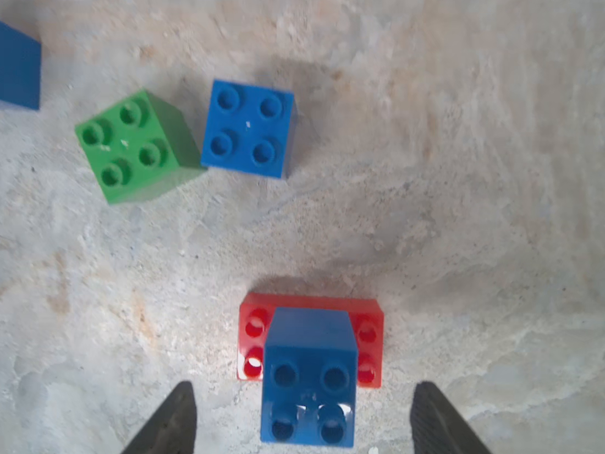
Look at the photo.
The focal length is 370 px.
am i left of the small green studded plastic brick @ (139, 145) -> no
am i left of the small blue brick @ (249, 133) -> no
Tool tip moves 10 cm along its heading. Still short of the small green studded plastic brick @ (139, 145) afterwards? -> no
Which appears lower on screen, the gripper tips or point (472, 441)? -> point (472, 441)
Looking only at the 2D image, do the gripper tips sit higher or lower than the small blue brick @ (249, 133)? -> lower
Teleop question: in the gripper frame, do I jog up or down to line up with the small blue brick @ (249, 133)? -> up
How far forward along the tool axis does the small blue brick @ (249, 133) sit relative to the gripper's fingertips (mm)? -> 73
